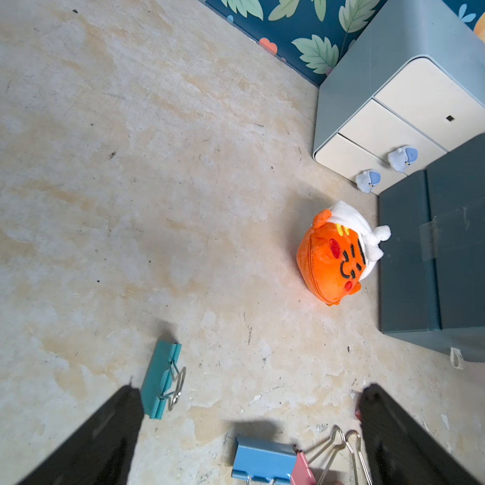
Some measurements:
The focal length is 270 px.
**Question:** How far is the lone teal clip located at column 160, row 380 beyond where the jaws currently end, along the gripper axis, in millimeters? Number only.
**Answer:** 82

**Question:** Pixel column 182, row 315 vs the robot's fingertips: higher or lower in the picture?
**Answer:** higher

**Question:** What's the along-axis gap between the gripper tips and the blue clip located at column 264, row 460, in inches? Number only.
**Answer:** 2.4

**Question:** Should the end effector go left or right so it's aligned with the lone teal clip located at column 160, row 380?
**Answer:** left

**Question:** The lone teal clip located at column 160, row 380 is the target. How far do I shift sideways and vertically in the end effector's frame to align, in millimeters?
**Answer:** 75 left, then 97 down

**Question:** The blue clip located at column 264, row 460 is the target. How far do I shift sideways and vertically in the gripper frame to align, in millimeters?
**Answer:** 6 right, then 163 down

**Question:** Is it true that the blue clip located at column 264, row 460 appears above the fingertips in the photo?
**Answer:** no

